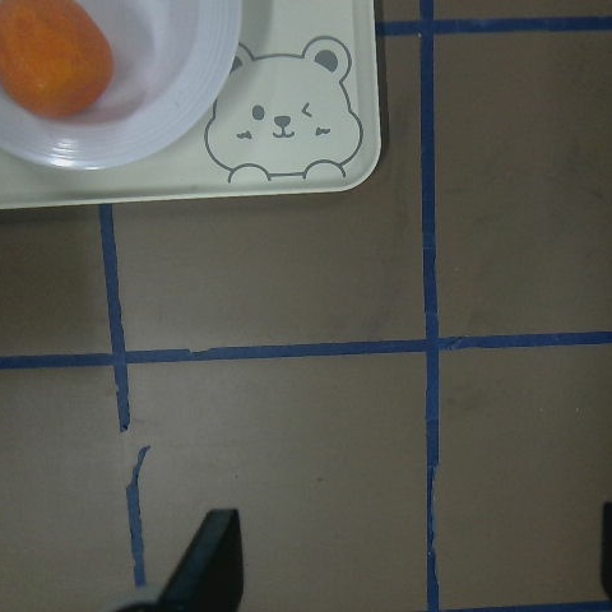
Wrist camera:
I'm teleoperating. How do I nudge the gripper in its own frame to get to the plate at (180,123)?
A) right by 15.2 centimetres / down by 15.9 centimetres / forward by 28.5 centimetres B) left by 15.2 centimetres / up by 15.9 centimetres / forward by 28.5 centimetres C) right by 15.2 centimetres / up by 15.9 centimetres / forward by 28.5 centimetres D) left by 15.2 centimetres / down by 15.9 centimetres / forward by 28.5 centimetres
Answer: B
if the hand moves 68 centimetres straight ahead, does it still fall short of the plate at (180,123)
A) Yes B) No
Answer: B
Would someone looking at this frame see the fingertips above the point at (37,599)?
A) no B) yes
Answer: B
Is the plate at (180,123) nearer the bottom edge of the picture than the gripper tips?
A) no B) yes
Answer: A
